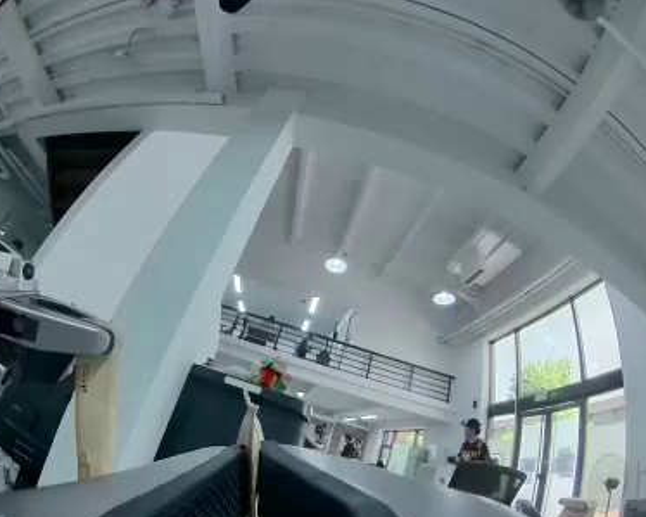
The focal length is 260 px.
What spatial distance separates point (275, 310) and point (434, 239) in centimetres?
461.1

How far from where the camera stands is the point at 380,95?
150.0 centimetres

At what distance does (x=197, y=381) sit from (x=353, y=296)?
22.467 ft

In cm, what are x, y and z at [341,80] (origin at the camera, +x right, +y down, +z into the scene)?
(14.7, -103.4, 146.6)

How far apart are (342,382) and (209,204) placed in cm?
635.3

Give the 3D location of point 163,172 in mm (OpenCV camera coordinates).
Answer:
(-885, -543, 1326)

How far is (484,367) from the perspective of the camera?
578.4 centimetres

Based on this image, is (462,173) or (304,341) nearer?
(462,173)

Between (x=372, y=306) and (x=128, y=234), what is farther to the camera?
(x=372, y=306)

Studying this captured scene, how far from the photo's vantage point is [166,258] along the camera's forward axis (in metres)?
0.691

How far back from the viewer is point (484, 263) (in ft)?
17.051

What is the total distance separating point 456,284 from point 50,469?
25.948 ft

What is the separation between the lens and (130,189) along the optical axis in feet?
3.932

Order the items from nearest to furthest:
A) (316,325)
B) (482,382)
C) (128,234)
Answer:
(128,234) → (482,382) → (316,325)

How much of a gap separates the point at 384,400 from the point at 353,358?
1.344 meters

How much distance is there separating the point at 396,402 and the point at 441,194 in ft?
16.183

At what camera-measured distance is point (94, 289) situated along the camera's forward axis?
86.3 centimetres

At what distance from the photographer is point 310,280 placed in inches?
290.27

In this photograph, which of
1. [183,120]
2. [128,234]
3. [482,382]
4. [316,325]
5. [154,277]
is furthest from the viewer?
[316,325]

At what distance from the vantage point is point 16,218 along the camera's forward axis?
2025mm

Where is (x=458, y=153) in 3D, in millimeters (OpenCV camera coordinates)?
(812, -632, 1542)

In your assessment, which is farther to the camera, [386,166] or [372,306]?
[372,306]

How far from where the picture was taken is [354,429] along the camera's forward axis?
655.3cm
